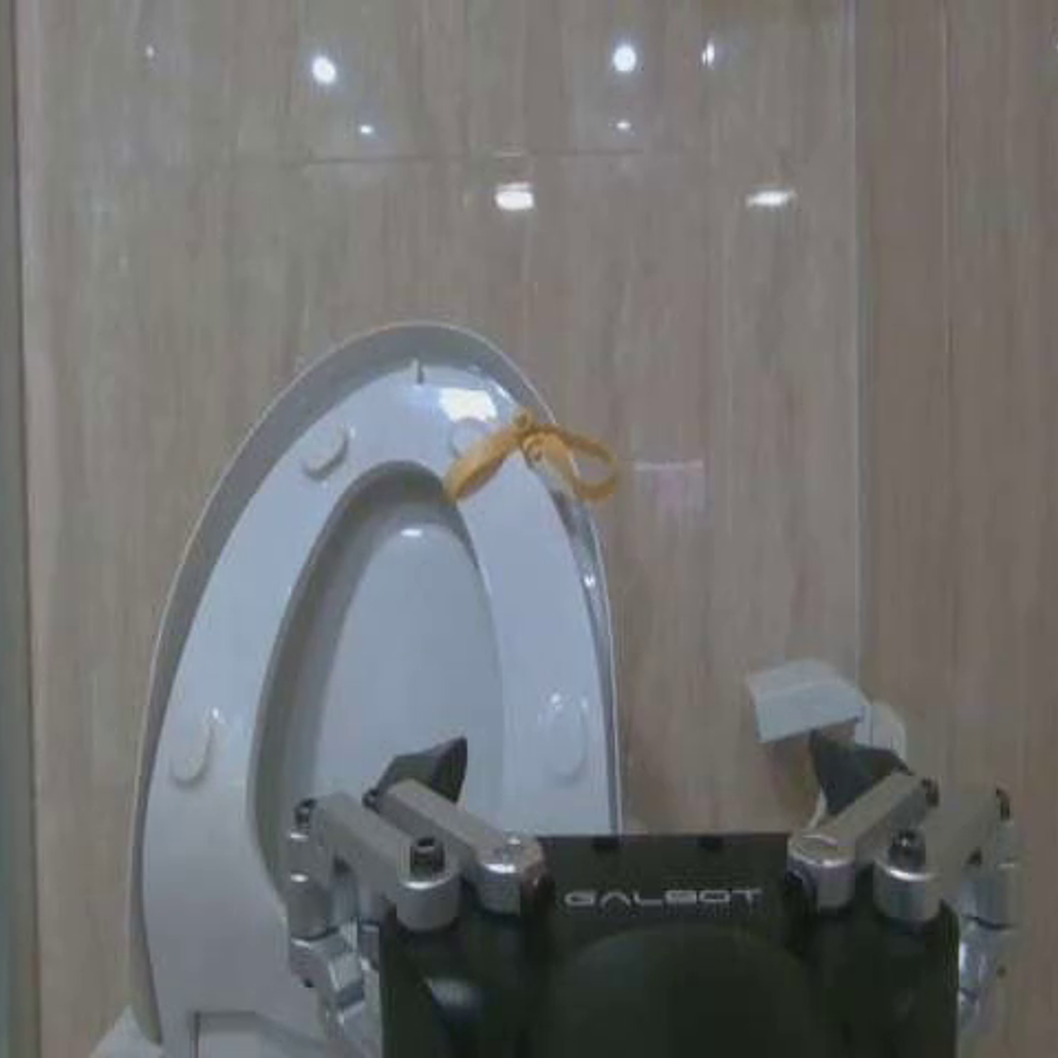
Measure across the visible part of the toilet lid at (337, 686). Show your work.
Physical size ~ 38.5 cm
Edges: (151, 693), (612, 678)
Apparent size = sqrt((612 - 151)**2 + (693 - 678)**2) = 461 px
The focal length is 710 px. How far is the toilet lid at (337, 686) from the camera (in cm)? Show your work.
Distance = focal length * physical size / apparent size = 710 * 38.5 / 461 = 59.3 cm
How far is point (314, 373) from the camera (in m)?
0.663
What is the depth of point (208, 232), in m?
0.913
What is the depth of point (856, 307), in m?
0.897
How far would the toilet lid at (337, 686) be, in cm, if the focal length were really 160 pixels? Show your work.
Distance = focal length * physical size / apparent size = 160 * 38.5 / 461 = 13.4 cm
